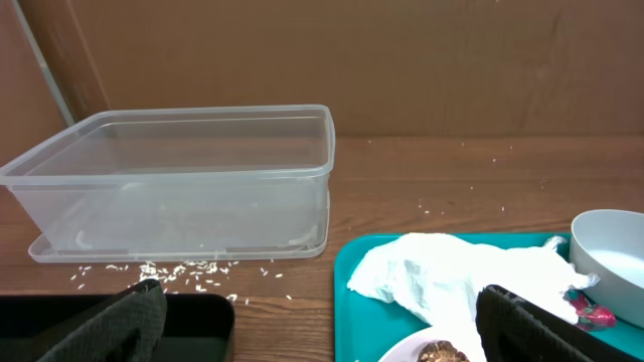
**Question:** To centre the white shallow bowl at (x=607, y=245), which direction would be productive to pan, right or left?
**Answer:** Right

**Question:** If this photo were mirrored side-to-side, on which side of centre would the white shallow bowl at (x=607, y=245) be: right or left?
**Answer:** Left

